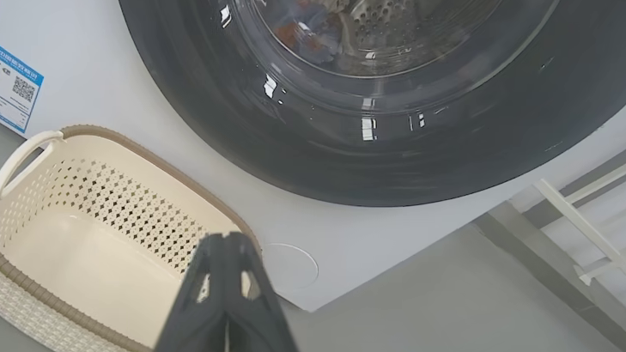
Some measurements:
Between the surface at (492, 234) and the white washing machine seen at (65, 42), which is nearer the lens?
the white washing machine seen at (65, 42)
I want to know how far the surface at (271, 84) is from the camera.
about 438 mm
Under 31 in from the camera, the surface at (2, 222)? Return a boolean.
true
